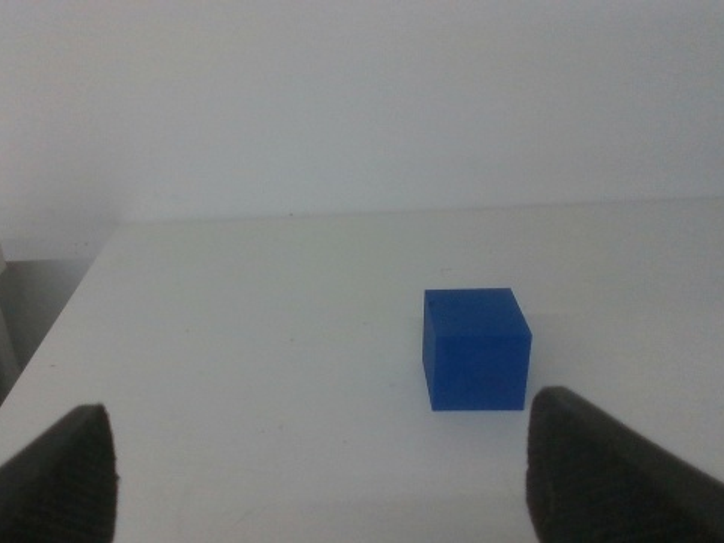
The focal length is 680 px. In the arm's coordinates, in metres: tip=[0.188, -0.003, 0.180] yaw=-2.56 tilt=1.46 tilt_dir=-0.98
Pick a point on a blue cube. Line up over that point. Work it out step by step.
Blue cube: at (475, 349)
Going straight down, the gripper lands: below the image
Offset right in the image ≈ 0.083 m
Offset up in the image ≈ 0.214 m
Image right, in the arm's axes = (cos(yaw), sin(yaw)) = (cos(-2.56), sin(-2.56)) = (-0.836, -0.549)
Image up, in the arm's axes = (-sin(yaw), cos(yaw)) = (0.549, -0.836)
Move = offset right · image right + offset up · image up = 0.083 · (-0.836, -0.549) + 0.214 · (0.549, -0.836) = (0.048, -0.224) m
Goal = tip + move = (0.188, -0.003) + (0.048, -0.224) = (0.236, -0.227) m
Length of the move = √(0.048² + (-0.224)²) = 0.229 m
Lined up before the move (within 0.02 m)? 0.229 ≥ 0.02, so no
